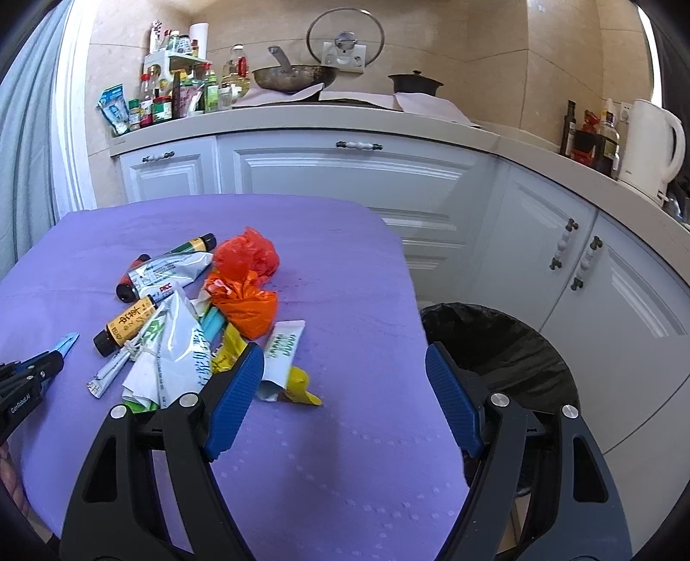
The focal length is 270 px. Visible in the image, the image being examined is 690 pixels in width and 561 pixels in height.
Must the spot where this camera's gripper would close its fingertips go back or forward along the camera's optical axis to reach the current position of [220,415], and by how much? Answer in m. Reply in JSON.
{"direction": "back", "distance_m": 0.061}

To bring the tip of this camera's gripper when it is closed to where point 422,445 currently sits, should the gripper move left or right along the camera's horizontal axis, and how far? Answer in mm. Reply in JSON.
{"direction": "right", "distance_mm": 44}

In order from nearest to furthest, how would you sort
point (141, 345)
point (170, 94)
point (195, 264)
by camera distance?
1. point (141, 345)
2. point (195, 264)
3. point (170, 94)

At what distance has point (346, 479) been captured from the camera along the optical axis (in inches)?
4.43

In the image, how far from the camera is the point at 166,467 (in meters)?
0.098

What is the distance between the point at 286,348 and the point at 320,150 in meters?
0.615

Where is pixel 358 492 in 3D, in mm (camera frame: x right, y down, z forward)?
(7, 112, 106)

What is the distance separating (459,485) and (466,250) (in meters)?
0.824

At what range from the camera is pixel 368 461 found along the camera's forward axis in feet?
0.399

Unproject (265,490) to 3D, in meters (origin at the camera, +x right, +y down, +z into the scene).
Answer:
(-0.042, 0.112, 0.103)

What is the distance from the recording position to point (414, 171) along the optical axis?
67.5cm

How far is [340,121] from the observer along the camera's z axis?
1.901 ft

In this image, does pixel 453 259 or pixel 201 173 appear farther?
pixel 453 259

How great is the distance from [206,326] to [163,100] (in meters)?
0.826

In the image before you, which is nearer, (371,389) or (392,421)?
(392,421)

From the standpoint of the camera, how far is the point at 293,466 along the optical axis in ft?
0.383

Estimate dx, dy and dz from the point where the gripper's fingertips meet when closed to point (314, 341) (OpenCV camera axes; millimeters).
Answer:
(-24, 11, 66)

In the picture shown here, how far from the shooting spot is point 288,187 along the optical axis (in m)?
0.696

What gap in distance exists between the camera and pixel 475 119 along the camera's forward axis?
0.896 m

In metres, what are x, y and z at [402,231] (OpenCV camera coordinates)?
(0.171, -0.143, 0.788)

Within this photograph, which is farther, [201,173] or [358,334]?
[201,173]

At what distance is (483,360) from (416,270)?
0.542 metres

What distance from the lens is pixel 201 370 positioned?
139mm

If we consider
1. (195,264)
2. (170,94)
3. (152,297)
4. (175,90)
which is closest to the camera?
(152,297)

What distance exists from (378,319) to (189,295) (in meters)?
0.179

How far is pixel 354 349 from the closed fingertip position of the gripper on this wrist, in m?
0.063

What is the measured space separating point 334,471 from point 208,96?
41.48 inches
